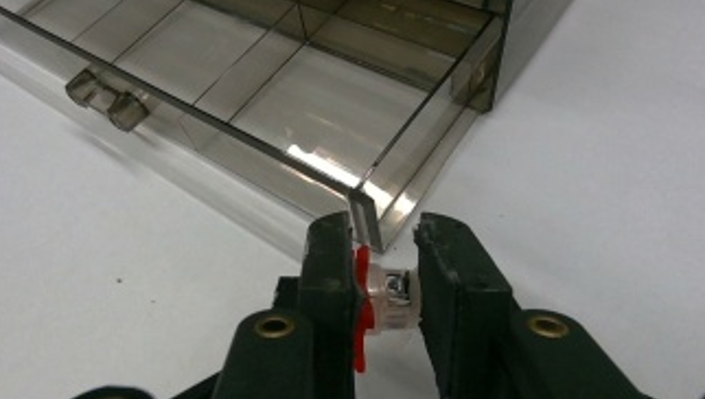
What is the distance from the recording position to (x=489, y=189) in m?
0.152

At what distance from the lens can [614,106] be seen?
0.547ft

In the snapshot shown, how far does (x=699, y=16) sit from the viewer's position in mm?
188

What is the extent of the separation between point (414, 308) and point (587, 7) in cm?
17.0

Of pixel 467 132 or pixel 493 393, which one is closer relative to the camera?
pixel 493 393

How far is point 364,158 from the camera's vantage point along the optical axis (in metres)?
0.163

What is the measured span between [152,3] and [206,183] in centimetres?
11.8

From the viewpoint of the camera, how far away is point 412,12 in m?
0.159

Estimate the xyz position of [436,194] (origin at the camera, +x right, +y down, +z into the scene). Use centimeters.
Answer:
(2.7, -0.2, 15.4)

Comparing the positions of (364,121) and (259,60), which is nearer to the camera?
(364,121)

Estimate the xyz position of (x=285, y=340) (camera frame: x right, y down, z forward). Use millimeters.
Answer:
(-9, 19, 63)

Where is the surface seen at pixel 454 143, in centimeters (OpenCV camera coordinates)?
(3.4, -1.9, 16.1)

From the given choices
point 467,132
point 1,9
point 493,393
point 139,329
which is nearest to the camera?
point 493,393

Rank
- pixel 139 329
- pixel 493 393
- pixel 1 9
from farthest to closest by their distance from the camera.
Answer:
1. pixel 1 9
2. pixel 139 329
3. pixel 493 393

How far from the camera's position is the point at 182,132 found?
0.163m

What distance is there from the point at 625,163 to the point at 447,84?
0.064 m

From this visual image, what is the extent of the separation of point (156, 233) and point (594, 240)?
0.136 metres

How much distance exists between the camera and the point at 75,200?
167mm

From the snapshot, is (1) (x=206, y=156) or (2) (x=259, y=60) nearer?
(1) (x=206, y=156)

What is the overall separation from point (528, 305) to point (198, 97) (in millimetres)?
143

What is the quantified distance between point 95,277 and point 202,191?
0.043 m

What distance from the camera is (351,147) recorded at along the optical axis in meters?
0.166

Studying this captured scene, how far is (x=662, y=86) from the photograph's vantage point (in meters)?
0.170
